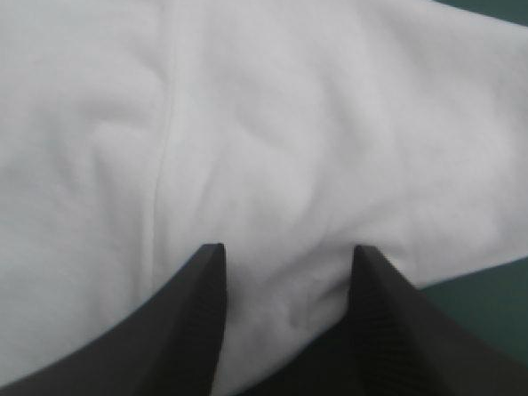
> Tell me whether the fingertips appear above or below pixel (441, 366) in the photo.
above
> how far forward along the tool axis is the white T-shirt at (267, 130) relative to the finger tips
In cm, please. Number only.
2.7
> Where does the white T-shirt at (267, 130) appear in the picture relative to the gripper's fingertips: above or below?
above
